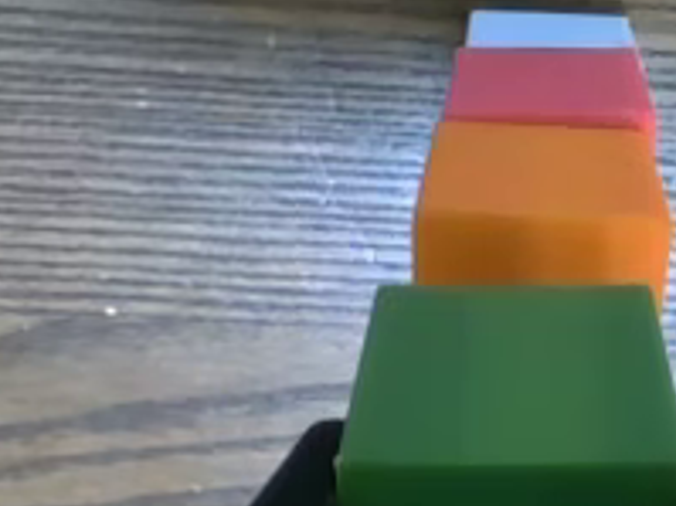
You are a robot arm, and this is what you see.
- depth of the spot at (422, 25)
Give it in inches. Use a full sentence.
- Seen from the camera, the spot at (422, 25) lies at a depth of 7.1in.
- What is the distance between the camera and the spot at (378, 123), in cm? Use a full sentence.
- The spot at (378, 123) is at a depth of 18.9cm.
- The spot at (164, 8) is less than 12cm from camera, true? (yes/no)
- No.
